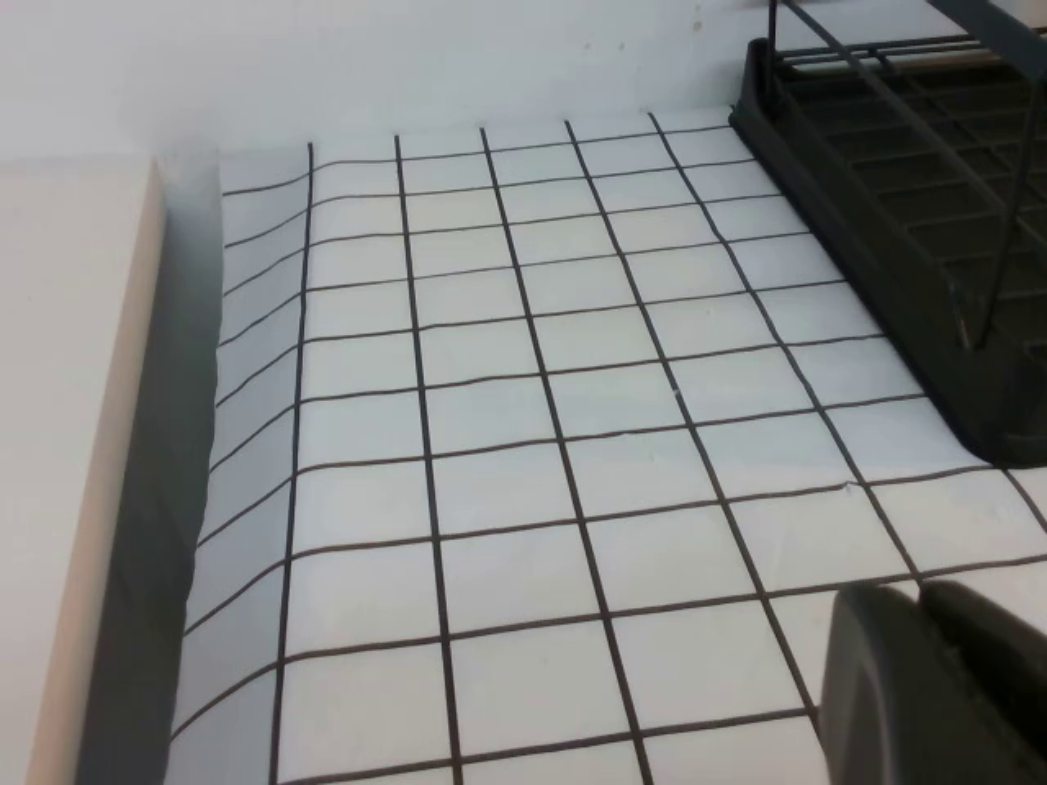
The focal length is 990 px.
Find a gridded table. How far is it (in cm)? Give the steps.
Location: (524, 426)
Edge pixels: (213, 448), (958, 444)
Size in the image = √((958 − 213)² + (448 − 444)²) = 745 px
Physical size ≈ 29.9 cm
Depth = focal length × physical size ÷ size in the image = 990 × 29.9 ÷ 745 = 39.7 cm
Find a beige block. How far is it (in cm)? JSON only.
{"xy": [66, 460], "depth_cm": 39.7}
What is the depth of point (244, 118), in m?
0.574
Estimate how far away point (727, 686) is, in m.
0.313
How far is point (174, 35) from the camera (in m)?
0.539
